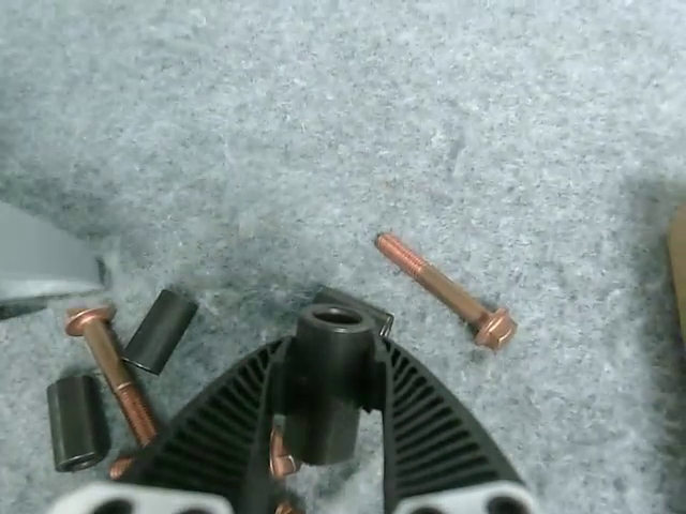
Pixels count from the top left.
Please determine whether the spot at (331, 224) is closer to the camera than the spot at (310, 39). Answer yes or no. yes
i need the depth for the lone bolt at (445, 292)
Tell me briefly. Maybe 21.2 centimeters.
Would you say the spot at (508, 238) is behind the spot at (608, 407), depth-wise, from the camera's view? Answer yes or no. yes
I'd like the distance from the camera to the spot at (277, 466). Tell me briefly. Close to 17.8 centimeters.
